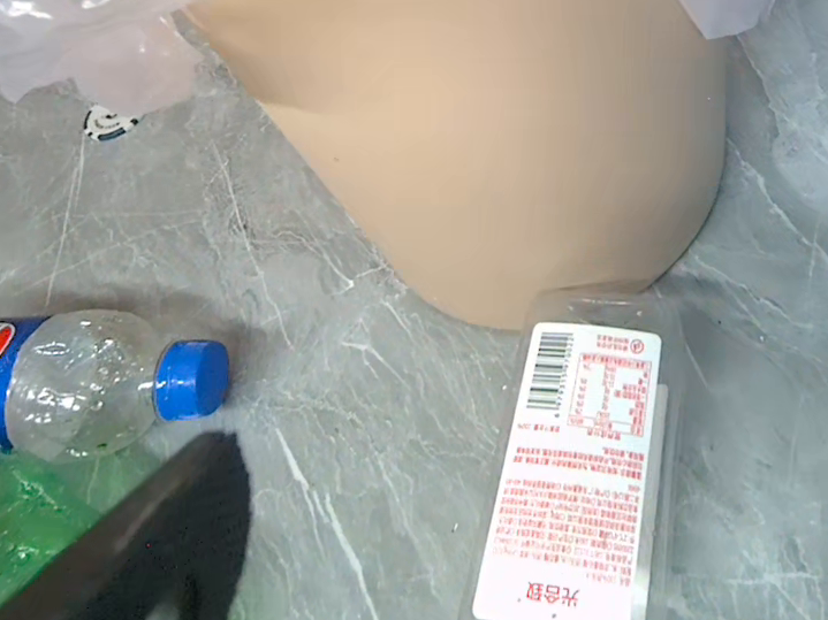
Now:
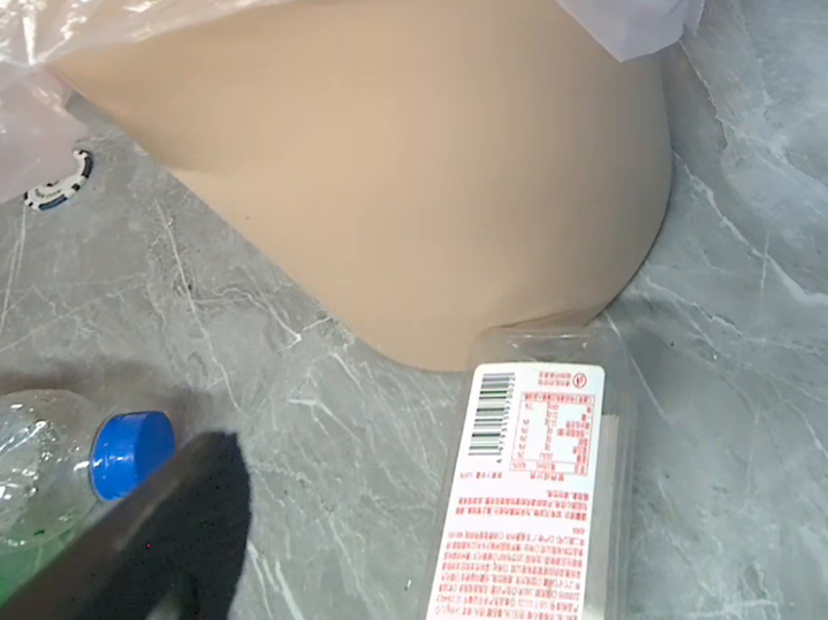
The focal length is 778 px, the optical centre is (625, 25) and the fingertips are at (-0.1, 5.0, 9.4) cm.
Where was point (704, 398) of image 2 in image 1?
[749, 376]
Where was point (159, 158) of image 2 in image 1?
[257, 94]
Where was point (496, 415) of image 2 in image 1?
[555, 372]
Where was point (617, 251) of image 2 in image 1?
[674, 226]
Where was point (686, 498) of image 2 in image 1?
[730, 470]
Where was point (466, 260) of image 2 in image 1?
[539, 219]
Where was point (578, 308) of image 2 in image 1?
[633, 278]
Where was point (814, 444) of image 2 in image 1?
out of view
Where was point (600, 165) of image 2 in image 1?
[670, 140]
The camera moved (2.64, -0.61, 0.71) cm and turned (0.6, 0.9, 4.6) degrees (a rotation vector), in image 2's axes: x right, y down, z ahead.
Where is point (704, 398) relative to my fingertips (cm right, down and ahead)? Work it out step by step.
In image 1: (749, 376)
Lens distortion: small
With the camera's turn undone = (749, 376) rotated by (-0.6, -0.9, -4.6) degrees = (765, 374)
Shift in x = 765 - 704 = 61 px
Pixels from centre = 765 - 625 = 140 px
Depth = (focal length * move right - pixels from centre * move ahead) / shift = (778 * 2.64 - 140 * 0.71) / 61 = (2053.92 - 99.4) / 61 = 1954.52 / 61 = 32.0 cm
Right of the camera ~ 3.3 cm
Down from the camera ~ 14.4 cm
Offset = (right, down, depth) - fingertips = (3.3, 14.4, 32.0) - (-0.1, 5.0, 9.4) = (3.4, 9.4, 22.6) cm
Between the fingers? no
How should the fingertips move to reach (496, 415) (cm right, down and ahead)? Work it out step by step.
In image 1: (555, 372)
Lens distortion: small
With the camera's turn undone = (555, 372) rotated by (-0.6, -0.9, -4.6) degrees = (571, 387)
Shift in x = 571 - 496 = 75 px
Pixels from centre = 571 - 625 = -54 px
Depth = (focal length * move right - pixels from centre * move ahead) / shift = (778 * 2.64 - (-54) * 0.71) / 75 = (2053.92 - (-38.34)) / 75 = 2092.26 / 75 = 27.9 cm
Right of the camera ~ -4.6 cm
Down from the camera ~ 13.1 cm
Offset = (right, down, depth) - fingertips = (-4.6, 13.1, 27.9) - (-0.1, 5.0, 9.4) = (-4.5, 8.1, 18.5) cm
Between the fingers? no
